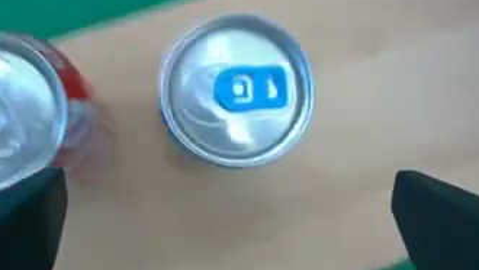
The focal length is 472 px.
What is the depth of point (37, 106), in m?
0.16
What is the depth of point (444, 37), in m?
0.31
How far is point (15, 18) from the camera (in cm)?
34.2
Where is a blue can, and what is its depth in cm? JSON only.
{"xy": [237, 92], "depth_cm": 15.7}
